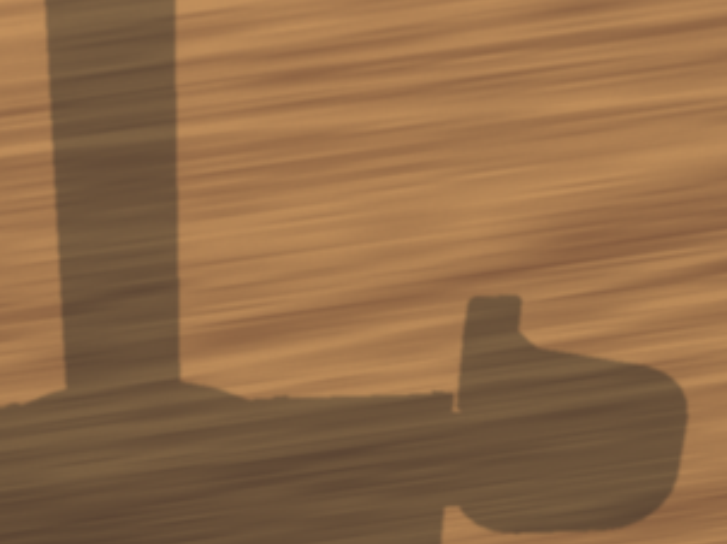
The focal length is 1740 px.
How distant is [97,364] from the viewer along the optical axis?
0.758ft

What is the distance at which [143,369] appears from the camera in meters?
0.233

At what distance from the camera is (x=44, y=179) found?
21.5 centimetres

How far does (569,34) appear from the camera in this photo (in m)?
0.215

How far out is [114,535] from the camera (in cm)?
24.7
